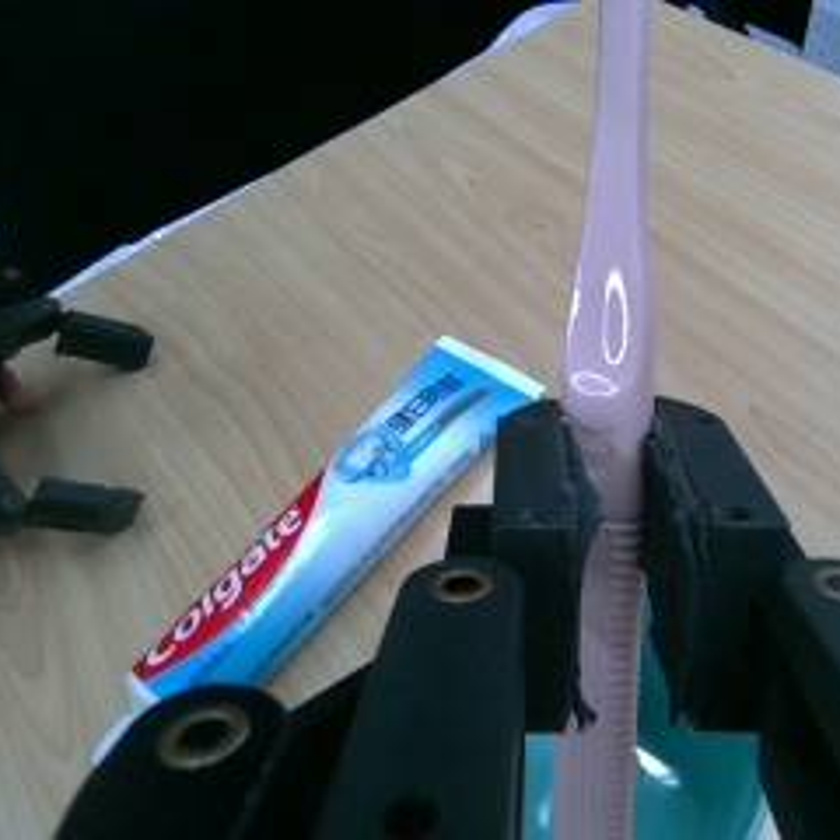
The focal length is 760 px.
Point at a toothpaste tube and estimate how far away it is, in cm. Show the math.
Location: (243, 628)
Edge pixels: (269, 525), (345, 597)
Size in pixels = √((345 − 269)² + (597 − 525)²) = 105 px
Physical size ≈ 4.0 cm
Depth = focal length × physical size / size in pixels = 760 × 4.0 / 105 = 29.0 cm
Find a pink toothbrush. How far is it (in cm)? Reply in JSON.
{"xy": [607, 341], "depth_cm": 9.0}
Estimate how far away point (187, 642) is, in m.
0.259
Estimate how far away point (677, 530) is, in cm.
7.9
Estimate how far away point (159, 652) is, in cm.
25.8
